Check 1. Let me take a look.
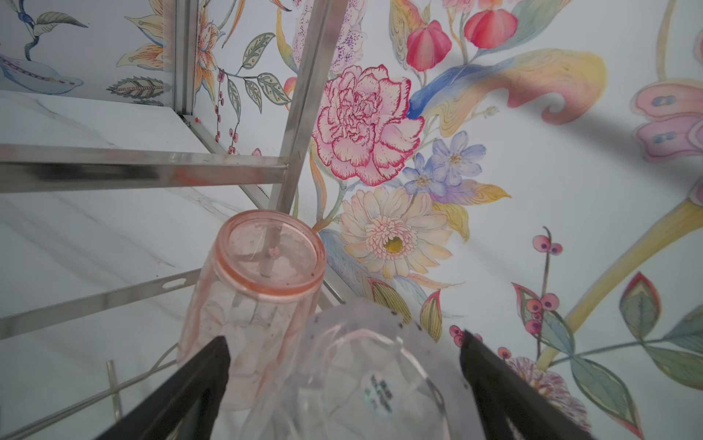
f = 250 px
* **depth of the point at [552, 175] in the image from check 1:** 7.7 inches
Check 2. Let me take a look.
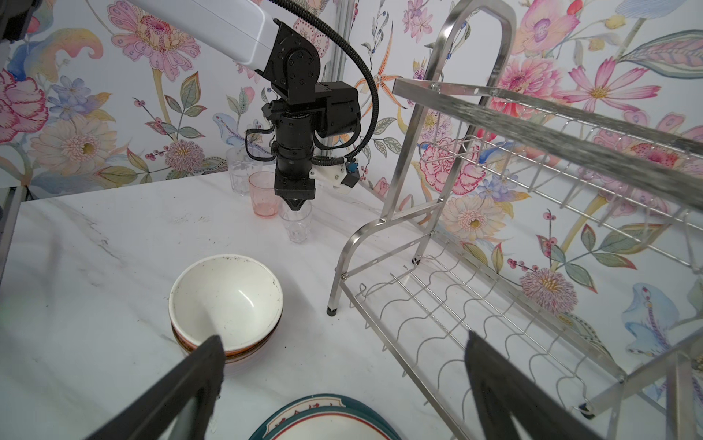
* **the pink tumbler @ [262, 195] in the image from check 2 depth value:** 20.3 inches
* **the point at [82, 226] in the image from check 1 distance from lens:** 9.4 inches
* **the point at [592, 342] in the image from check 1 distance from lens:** 7.7 inches
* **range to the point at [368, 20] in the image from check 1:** 10.6 inches
